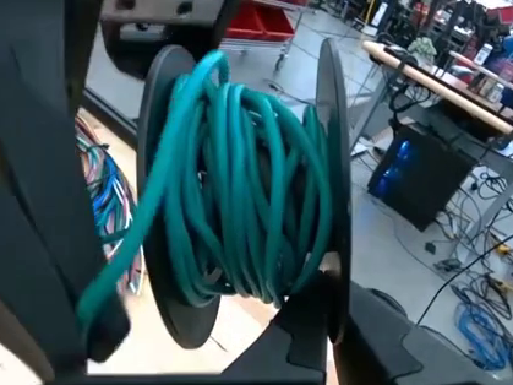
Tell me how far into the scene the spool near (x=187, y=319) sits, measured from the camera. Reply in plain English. The spool near (x=187, y=319) is at a depth of 0.106 m.
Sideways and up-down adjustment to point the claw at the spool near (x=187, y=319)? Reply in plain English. The lateral and vertical move bringing the gripper in line with the spool near (x=187, y=319) is 0.038 m to the left and 0.006 m down.
